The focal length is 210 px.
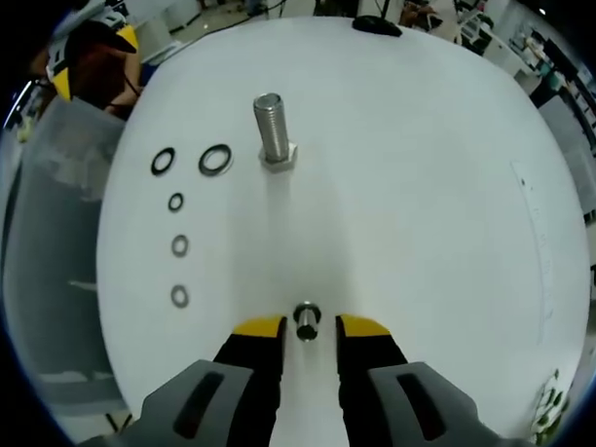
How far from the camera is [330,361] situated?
0.412ft

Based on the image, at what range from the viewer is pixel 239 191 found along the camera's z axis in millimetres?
167

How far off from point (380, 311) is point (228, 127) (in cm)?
21.9

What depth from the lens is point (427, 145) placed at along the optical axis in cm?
17.4

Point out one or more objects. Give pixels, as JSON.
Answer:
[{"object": "small bolt", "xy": [306, 319]}]

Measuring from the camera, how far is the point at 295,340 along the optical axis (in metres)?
0.132

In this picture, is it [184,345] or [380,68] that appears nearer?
[184,345]

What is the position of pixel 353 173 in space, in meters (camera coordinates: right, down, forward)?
(0.046, -0.042, 0.167)

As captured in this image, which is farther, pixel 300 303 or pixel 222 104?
pixel 222 104

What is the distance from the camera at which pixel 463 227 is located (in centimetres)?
14.8

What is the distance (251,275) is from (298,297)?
0.038 metres

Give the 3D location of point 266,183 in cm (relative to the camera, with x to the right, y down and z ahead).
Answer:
(-2.6, -3.3, 16.8)

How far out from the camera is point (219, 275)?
0.485ft

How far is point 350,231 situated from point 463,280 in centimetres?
11.7

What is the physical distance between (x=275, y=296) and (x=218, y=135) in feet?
0.532

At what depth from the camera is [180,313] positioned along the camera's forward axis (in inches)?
5.50

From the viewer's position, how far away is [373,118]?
0.608 feet

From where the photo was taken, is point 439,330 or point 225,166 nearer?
point 439,330
